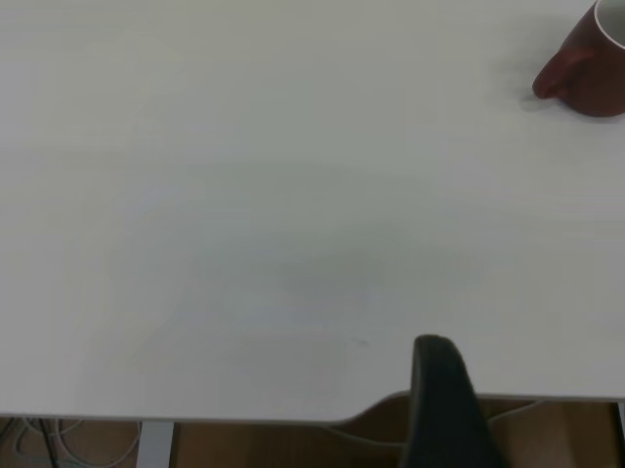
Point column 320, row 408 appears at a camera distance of 456 mm.
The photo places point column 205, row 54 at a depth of 600 mm.
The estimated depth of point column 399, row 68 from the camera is 610 mm.
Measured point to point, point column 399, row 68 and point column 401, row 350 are 294 mm apart.
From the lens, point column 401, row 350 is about 480 mm away.
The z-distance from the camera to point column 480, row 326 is 494 mm.
